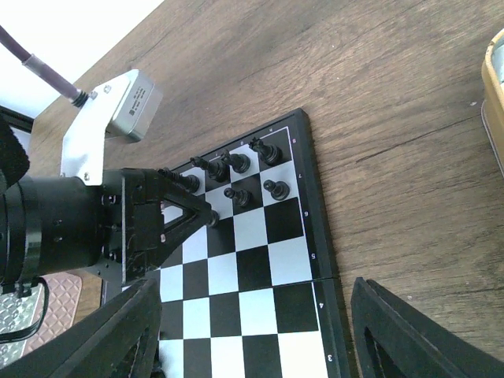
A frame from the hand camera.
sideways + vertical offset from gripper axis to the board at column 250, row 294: Left by 0.1 inches and down by 4.1 inches.
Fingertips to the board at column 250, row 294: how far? About 6.0 inches.
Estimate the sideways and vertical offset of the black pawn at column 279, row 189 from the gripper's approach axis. Right by 0.7 inches and down by 1.2 inches.
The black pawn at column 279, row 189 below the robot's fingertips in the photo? No.
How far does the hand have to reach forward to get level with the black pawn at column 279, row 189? About 5.8 inches.
